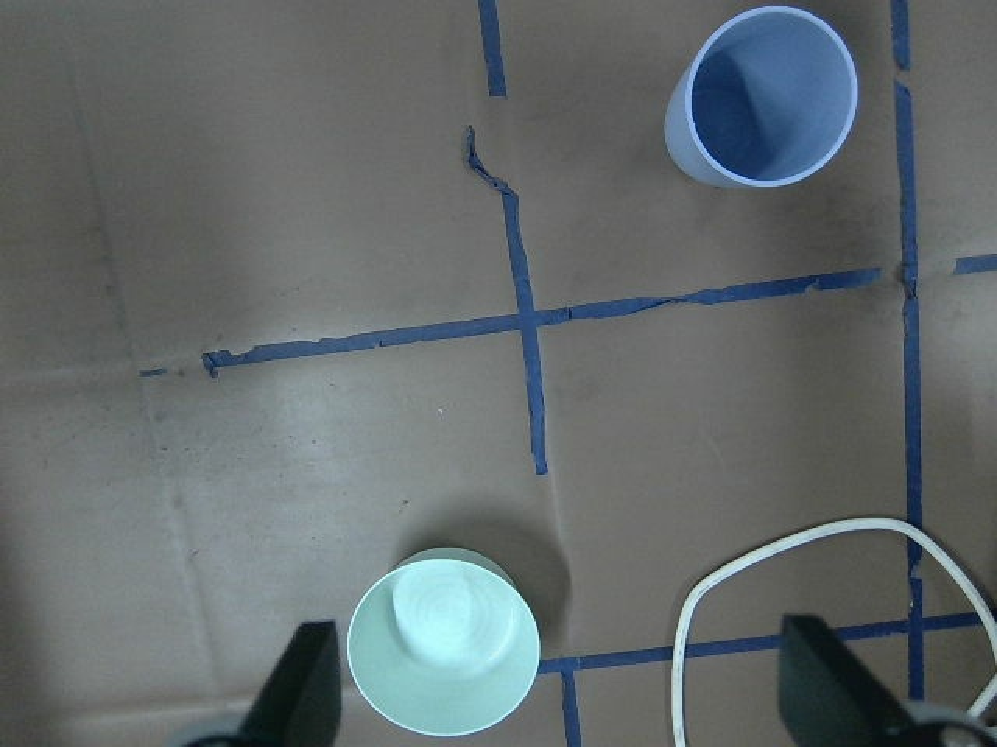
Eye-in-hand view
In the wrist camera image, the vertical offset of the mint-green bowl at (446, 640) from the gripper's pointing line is 15.4 centimetres down.
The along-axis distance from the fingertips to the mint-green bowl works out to 31.8 centimetres.
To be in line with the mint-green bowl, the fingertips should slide 5.1 centimetres left.
